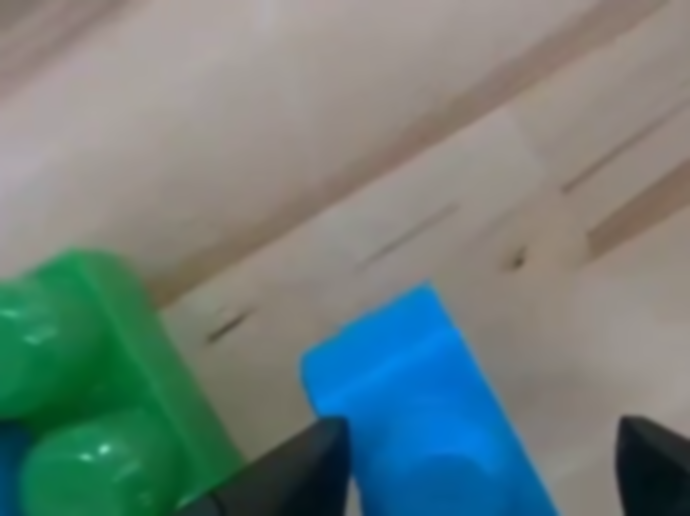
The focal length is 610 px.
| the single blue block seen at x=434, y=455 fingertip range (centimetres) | 1.7 |
